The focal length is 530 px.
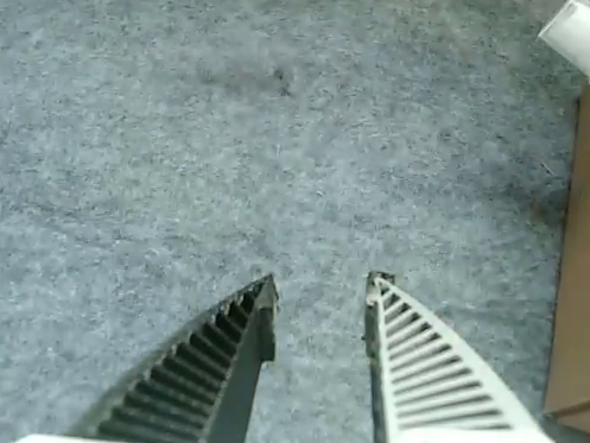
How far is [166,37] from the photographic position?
0.810 feet

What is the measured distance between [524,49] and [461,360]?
8.26 inches

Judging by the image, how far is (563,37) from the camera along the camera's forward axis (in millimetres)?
190

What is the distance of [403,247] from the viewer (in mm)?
204

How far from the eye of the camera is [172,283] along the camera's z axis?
0.630 ft

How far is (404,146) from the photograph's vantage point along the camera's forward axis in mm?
227

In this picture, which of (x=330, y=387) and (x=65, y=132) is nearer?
(x=330, y=387)

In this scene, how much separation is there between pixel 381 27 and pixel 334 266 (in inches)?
5.08

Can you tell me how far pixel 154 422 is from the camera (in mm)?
86

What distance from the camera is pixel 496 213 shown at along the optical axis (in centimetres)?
21.5

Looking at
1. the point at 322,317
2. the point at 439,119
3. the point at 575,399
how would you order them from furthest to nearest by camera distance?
the point at 439,119 > the point at 322,317 > the point at 575,399

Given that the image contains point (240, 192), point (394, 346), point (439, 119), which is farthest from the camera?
point (439, 119)

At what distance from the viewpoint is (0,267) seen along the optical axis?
190 mm

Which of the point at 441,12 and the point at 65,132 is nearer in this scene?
the point at 65,132

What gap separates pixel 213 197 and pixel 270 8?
10.9 centimetres

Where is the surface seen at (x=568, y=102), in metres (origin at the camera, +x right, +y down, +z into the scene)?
(0.124, -0.054, 0.245)

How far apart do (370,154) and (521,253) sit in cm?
7.0

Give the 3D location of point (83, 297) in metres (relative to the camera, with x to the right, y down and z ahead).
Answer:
(-0.074, 0.027, 0.188)

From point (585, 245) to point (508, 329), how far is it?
0.130 ft

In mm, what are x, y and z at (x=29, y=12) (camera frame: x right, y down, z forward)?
(-124, -97, 248)

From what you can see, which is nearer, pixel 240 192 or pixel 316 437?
pixel 316 437

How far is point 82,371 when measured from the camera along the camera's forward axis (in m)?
0.176

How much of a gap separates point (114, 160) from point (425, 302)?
13.2 centimetres
